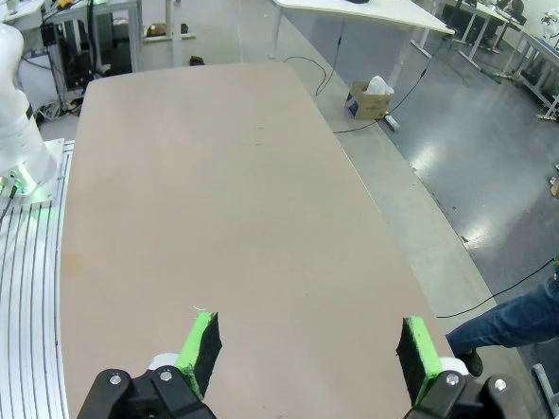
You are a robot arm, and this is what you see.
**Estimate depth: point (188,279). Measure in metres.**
~0.519 m

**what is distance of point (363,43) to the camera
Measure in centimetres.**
~347.7 cm

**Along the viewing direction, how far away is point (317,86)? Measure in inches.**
~104.4 in

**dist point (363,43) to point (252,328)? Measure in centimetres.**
~377.3 cm

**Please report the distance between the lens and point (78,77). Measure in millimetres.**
~2078 mm

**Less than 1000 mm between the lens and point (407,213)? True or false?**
false

